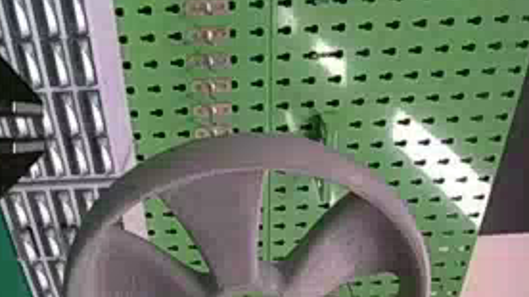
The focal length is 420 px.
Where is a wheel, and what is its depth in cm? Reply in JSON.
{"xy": [204, 175], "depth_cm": 26.3}
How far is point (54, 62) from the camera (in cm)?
62.9
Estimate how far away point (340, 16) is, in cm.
74.3
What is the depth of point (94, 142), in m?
0.685
